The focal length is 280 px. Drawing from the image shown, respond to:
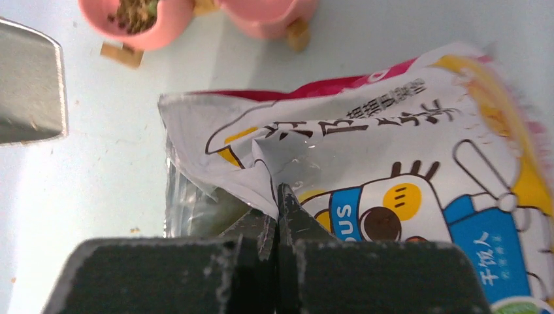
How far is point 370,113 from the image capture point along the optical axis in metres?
0.177

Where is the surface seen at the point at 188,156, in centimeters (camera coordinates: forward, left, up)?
(14.4, 4.7, 0.1)

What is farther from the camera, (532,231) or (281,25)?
(281,25)

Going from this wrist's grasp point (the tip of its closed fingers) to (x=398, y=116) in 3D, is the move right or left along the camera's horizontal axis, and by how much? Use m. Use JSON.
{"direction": "right", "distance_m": 0.075}

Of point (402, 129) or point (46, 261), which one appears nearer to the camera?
point (402, 129)

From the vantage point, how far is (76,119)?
1.235ft

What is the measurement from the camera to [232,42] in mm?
356

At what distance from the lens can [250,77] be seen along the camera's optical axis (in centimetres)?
35.2

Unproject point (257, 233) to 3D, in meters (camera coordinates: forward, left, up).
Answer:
(0.084, 0.006, -0.022)

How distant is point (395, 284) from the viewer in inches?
1.23

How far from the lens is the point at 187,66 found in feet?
1.187

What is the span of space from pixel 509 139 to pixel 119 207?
0.410 meters

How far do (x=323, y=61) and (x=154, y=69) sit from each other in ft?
0.719

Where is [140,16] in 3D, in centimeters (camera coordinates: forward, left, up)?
(33.1, 16.5, 16.9)

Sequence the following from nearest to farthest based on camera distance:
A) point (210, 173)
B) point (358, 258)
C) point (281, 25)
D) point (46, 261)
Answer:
point (358, 258) < point (210, 173) < point (281, 25) < point (46, 261)

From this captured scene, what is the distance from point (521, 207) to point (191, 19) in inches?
14.97

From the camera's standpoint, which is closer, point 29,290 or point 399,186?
point 399,186

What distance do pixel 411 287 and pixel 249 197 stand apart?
0.089 m

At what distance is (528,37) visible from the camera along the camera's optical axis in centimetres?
31.9

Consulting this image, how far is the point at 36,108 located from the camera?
0.448 ft

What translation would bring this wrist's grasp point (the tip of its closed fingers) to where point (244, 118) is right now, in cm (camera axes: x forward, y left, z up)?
(1.8, 2.0, 4.1)

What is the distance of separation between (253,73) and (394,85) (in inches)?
8.07

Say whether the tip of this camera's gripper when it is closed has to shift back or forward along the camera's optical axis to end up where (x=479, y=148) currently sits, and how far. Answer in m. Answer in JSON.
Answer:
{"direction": "forward", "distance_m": 0.019}

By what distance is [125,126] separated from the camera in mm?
369

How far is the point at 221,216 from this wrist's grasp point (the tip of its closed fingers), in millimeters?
52

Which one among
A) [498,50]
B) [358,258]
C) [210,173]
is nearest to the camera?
[358,258]
